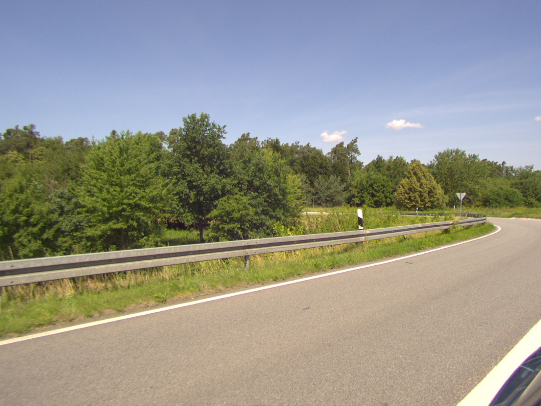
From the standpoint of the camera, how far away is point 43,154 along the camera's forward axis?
36.8 metres

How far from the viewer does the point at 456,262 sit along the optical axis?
28.3ft

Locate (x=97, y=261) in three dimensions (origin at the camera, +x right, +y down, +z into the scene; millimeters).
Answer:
(-13082, 4242, 25053)

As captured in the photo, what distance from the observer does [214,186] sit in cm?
2440

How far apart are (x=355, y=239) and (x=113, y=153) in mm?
16677

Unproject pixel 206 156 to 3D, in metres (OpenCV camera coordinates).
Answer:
(-5.20, -3.63, 27.10)

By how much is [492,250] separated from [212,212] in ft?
54.7

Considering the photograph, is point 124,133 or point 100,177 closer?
point 100,177

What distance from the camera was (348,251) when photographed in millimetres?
8919

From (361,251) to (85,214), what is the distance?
17.7 meters

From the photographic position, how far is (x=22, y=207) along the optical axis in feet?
57.2

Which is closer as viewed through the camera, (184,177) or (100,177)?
(100,177)

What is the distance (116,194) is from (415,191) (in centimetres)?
5041

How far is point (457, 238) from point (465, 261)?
232 inches

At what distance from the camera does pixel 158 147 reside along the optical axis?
94.2 ft

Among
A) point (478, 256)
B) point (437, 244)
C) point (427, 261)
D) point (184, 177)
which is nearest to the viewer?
point (427, 261)

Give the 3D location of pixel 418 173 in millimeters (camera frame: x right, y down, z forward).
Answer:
(25368, -4844, 58623)

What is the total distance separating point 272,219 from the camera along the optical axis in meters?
27.8

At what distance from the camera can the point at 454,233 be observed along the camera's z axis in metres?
14.1

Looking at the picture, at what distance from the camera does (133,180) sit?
19.8 metres

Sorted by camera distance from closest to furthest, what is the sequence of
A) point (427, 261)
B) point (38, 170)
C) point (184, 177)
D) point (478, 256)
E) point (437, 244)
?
point (427, 261) < point (478, 256) < point (437, 244) < point (184, 177) < point (38, 170)

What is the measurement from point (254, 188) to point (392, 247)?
67.7 feet

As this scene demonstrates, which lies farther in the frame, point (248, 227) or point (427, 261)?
point (248, 227)
